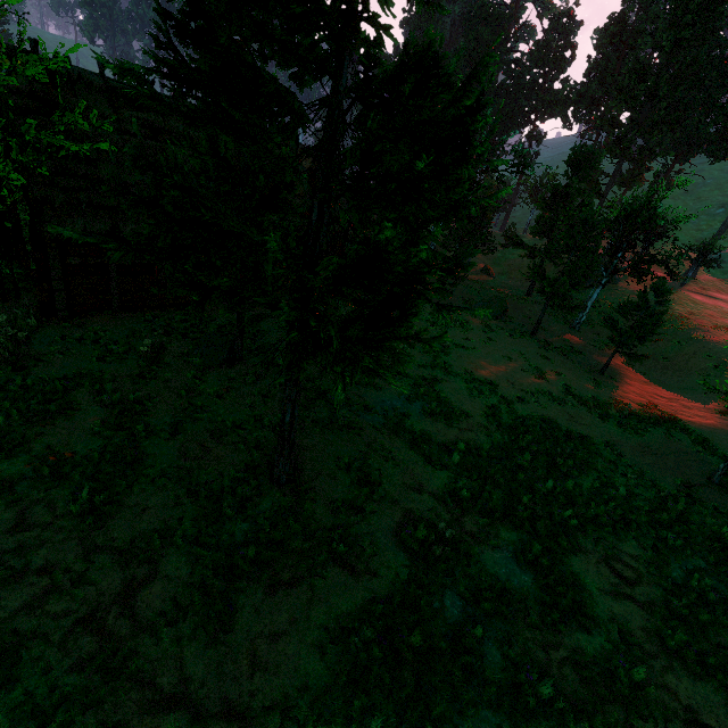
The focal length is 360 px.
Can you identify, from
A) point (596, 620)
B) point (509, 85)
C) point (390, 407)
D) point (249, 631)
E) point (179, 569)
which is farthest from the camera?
point (509, 85)

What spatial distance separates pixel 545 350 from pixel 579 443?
35.9ft

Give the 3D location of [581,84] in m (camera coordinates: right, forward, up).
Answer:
(29.55, 49.38, 37.88)

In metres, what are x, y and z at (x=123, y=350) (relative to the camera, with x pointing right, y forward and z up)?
(-8.17, 12.36, 0.44)

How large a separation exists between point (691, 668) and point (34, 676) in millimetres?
11117

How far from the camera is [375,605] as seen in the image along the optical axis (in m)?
6.55

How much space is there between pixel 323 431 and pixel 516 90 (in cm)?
6785

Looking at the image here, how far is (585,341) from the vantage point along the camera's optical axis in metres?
28.8

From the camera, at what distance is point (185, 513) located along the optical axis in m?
7.63

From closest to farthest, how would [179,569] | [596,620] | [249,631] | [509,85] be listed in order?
[249,631] → [179,569] → [596,620] → [509,85]

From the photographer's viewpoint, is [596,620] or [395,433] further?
[395,433]

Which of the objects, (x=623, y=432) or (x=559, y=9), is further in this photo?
(x=559, y=9)

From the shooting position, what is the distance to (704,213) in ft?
198

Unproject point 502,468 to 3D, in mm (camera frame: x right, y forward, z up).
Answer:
(4595, 12102, -3460)

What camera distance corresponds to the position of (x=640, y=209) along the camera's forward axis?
26.1 m

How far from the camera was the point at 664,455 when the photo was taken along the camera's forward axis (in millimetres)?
14461

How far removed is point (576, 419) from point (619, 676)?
11.9 m

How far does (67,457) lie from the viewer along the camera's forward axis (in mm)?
8398

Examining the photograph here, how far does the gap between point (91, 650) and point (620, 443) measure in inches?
720

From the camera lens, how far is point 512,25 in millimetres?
64562

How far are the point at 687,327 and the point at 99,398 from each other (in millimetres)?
37679

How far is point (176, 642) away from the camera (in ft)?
18.8

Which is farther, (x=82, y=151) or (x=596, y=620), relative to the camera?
(x=82, y=151)
